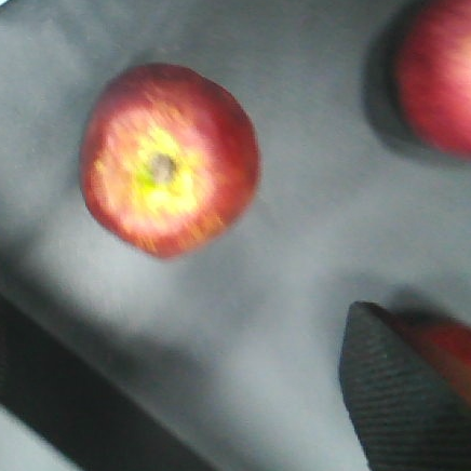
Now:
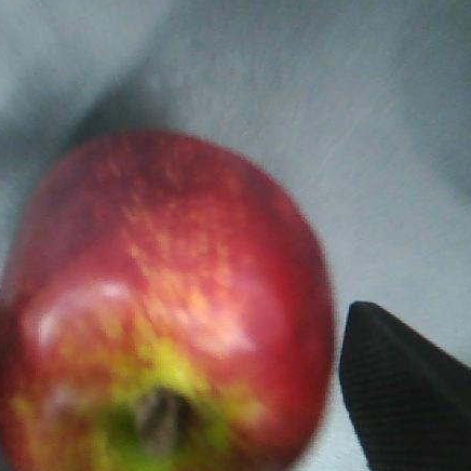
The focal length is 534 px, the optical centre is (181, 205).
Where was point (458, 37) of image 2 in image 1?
[339, 19]
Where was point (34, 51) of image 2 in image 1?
[88, 34]
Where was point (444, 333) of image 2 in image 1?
[344, 204]
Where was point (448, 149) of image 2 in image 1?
[338, 87]
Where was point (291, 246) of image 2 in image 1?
[229, 115]
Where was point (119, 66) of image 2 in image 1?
[138, 41]
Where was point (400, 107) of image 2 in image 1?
[307, 62]
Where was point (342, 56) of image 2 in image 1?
[270, 33]
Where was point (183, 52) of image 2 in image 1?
[175, 32]
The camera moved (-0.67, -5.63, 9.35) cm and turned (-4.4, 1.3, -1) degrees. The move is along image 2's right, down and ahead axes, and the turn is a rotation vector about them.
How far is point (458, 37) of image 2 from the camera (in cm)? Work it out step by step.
Match in image 1: (339, 19)
Lens distortion: small
With the camera's turn undone = (339, 19) rotated by (4.4, -1.3, 1) degrees = (334, -24)
Shift in x = 334 - 458 = -124 px
Pixels from centre = 334 - 181 = 153 px
Depth = (focal length × move right - pixels from centre × move ahead) / shift = (534 × (-0.67) - 153 × 9.35) / (-124) = (-357.78 - 1430.55) / (-124) = -1788.33 / (-124) = 14.4 cm
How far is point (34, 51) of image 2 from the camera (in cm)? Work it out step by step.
Match in image 1: (88, 34)
Lens distortion: small
With the camera's turn undone = (88, 34) rotated by (4.4, -1.3, 1) degrees = (76, -15)
Shift in y = -15 - 51 = -66 px
Pixels from centre = -15 - 205 = -220 px
Depth = (focal length × move down - pixels from centre × move ahead) / shift = (534 × (-5.63) - (-220) × 9.35) / (-66) = (-3006.42 - (-2057)) / (-66) = -949.42 / (-66) = 14.4 cm
